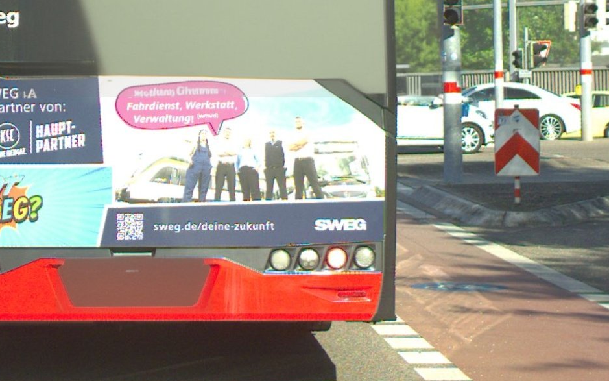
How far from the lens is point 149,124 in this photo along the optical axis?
1091 cm

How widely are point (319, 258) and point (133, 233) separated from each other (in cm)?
89

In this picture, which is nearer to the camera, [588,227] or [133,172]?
[133,172]

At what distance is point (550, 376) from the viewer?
12.0 m

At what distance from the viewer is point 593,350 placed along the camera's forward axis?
13.2m

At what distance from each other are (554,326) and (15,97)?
17.1ft

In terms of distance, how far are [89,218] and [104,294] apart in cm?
40

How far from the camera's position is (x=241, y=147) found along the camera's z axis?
34.7 ft

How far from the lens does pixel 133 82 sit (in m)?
10.4

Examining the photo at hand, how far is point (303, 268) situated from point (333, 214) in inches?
11.5

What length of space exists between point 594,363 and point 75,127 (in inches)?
145

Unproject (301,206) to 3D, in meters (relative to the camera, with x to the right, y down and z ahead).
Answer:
(-0.01, 0.08, 10.60)

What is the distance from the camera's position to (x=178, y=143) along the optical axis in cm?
1051

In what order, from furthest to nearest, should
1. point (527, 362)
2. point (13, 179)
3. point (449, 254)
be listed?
point (449, 254) > point (527, 362) > point (13, 179)

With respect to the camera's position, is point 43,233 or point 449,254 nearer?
point 43,233

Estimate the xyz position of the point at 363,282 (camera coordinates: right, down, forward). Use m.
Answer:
(0.28, 0.44, 10.65)

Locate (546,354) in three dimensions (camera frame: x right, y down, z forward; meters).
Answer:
(1.40, 0.94, 12.99)

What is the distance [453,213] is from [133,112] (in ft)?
52.0

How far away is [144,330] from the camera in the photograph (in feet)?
41.5

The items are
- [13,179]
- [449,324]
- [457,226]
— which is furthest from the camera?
[457,226]

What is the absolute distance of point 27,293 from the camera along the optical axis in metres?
10.5

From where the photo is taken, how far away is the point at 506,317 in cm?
1503

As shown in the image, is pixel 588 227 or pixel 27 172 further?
pixel 588 227
